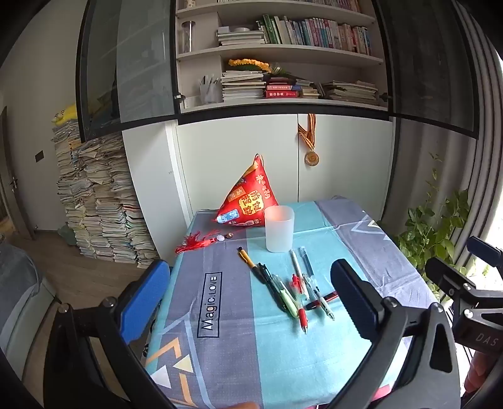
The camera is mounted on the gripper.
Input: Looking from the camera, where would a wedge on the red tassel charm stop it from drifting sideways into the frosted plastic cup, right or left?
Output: right
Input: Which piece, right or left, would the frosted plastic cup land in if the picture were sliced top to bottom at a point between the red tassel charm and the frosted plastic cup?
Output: right
